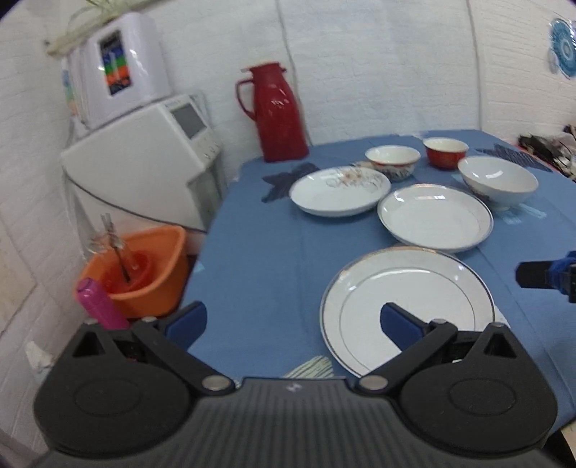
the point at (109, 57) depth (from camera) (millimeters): 443
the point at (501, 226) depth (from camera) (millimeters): 336
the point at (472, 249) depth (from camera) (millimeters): 315
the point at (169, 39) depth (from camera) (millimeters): 600
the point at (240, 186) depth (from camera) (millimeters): 655
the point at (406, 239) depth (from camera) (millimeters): 323
